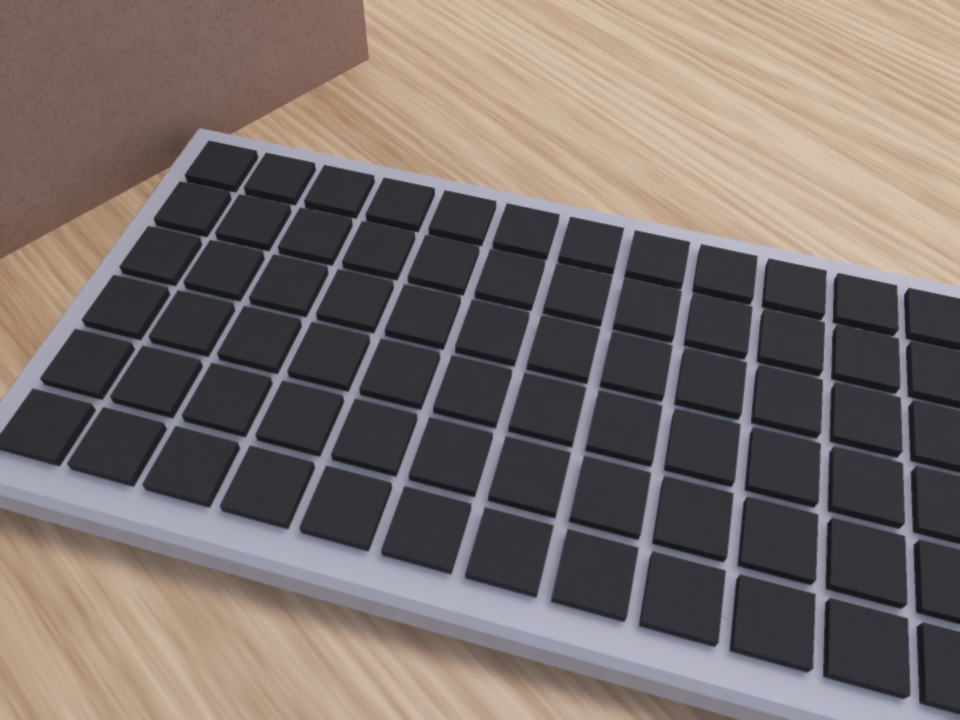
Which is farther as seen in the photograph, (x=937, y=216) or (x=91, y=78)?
(x=937, y=216)

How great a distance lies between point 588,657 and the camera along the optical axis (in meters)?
0.168

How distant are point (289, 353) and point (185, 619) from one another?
6.8 cm

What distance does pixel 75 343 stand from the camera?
20.5cm

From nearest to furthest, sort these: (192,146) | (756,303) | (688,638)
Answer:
1. (688,638)
2. (756,303)
3. (192,146)

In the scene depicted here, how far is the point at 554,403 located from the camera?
0.198m

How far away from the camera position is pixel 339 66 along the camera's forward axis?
29.5 centimetres

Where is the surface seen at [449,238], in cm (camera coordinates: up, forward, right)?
(3.5, 23.3, -0.9)

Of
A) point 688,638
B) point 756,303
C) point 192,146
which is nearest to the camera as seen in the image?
point 688,638

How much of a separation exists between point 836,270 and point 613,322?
6.8cm

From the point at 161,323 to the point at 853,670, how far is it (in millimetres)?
179

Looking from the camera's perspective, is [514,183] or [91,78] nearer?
[91,78]

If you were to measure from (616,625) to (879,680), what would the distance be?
0.053 meters

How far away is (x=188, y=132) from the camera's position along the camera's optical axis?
0.265 meters

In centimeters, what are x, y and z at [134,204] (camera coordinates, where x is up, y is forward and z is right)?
(4.9, 25.7, -11.0)

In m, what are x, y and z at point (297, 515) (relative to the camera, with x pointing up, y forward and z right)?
(-0.035, 0.183, -0.041)

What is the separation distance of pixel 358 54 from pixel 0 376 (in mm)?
165

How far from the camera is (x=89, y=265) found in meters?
0.242

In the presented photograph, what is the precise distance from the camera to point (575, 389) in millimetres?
201

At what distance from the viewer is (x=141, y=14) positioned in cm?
22.9

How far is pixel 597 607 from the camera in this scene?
170mm

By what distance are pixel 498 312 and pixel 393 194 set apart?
2.09 inches

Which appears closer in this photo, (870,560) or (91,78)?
(870,560)
